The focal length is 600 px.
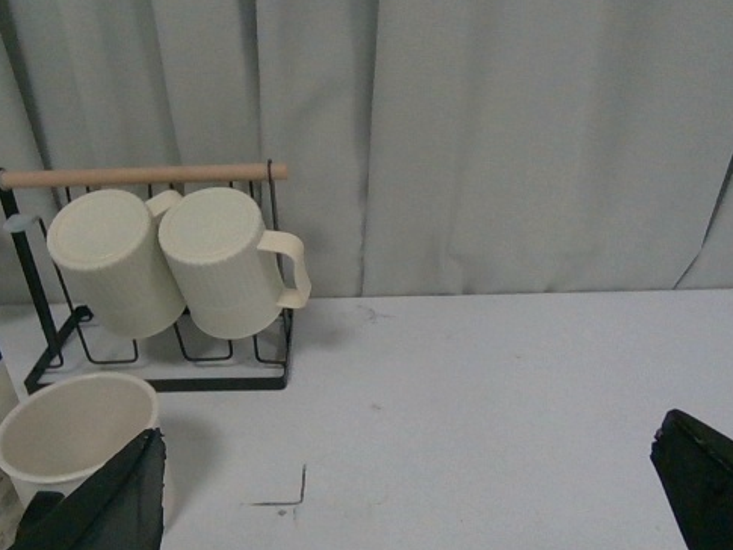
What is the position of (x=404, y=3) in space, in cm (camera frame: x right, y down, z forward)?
(2.9, -20.9, 47.1)

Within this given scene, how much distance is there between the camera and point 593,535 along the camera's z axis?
393 mm

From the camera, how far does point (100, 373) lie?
1.303 ft

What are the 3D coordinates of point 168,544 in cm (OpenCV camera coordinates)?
(-12.9, 17.6, 37.8)

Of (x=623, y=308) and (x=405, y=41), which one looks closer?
(x=405, y=41)

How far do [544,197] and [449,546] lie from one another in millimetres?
340

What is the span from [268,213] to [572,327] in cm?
31.8

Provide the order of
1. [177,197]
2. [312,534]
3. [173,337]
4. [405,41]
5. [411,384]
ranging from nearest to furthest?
[312,534] → [177,197] → [405,41] → [411,384] → [173,337]

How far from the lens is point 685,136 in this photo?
0.56 m

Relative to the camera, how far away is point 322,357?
55.9 cm

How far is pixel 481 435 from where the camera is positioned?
474mm

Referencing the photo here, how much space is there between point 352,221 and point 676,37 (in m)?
0.31

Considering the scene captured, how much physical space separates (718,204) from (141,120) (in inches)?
21.88

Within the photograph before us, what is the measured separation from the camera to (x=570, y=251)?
0.62 metres

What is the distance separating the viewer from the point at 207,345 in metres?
0.56

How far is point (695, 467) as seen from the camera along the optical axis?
90 millimetres

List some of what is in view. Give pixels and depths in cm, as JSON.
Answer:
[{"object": "cup", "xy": [79, 434], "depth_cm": 40.5}]

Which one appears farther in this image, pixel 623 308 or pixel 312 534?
pixel 623 308
